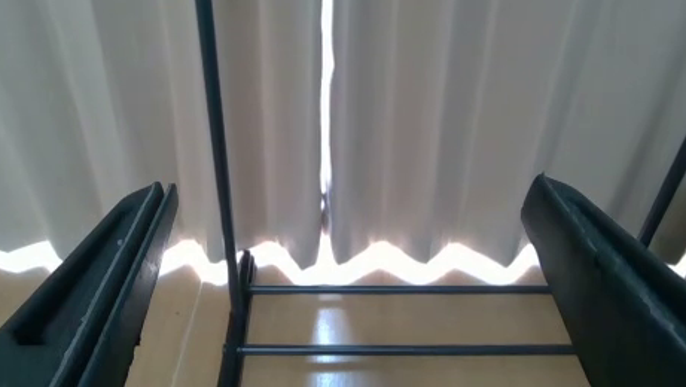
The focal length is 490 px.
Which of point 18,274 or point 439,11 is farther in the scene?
point 18,274

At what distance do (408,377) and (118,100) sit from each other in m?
0.75

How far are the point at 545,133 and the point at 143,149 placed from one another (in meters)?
0.79

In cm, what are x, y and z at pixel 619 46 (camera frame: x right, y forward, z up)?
(49.4, 92.0, 26.2)

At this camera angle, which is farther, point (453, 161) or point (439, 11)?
point (453, 161)

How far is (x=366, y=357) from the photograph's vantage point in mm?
937

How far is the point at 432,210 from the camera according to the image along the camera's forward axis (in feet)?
3.49

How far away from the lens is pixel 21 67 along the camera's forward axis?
89.7 cm

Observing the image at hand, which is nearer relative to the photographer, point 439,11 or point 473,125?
point 439,11

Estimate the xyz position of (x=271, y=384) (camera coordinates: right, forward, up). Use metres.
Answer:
(-0.132, 0.880, -0.352)

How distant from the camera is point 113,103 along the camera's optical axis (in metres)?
0.91

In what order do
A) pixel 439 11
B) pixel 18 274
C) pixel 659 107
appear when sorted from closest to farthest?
pixel 439 11 → pixel 659 107 → pixel 18 274

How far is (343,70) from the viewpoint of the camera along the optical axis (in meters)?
0.89

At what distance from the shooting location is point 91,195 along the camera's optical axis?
1083 millimetres

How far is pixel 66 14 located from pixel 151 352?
0.64 metres

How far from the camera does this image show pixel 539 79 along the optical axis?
909 mm

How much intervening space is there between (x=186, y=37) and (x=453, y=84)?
0.48m

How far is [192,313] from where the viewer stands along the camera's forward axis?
1.01 metres

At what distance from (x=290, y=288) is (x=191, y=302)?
0.719ft

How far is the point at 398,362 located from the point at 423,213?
0.32 m

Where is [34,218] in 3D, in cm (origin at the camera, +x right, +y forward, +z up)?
(-70.7, 107.7, -5.5)

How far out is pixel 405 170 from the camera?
3.382 ft

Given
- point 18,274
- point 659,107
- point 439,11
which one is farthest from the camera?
point 18,274
